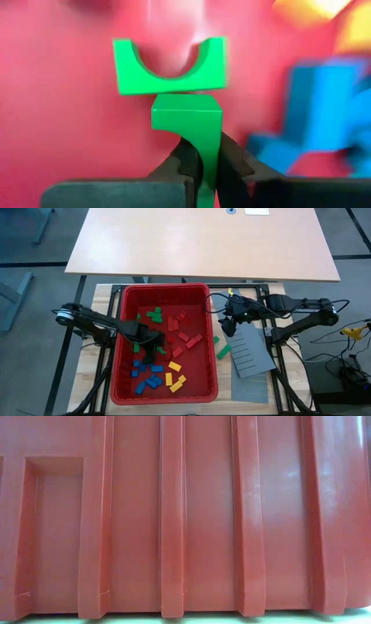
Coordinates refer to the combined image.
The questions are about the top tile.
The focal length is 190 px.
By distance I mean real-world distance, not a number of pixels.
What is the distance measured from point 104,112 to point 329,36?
0.177m

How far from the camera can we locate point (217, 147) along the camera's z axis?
3.12 inches

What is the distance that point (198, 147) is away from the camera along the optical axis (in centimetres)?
7.9

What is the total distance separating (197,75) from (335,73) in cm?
8.6

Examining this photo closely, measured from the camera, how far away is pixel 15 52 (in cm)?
11.9

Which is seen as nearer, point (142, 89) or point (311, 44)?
point (142, 89)

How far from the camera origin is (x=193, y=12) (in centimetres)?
12.5

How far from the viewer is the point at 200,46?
5.04 inches

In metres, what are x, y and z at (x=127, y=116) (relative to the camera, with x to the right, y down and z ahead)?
(-0.043, 0.008, 0.134)

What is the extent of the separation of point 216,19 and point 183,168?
0.106m

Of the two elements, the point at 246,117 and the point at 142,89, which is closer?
the point at 142,89

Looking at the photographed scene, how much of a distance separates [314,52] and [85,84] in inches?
6.67

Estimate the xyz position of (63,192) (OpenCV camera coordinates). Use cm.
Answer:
(-2.4, 1.7, 3.5)

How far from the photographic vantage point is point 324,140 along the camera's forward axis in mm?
120

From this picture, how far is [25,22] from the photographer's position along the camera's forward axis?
0.384 ft

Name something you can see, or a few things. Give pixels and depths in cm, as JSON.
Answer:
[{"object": "green arch block", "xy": [169, 85], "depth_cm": 10.5}]

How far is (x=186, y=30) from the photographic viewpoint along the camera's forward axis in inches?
5.01
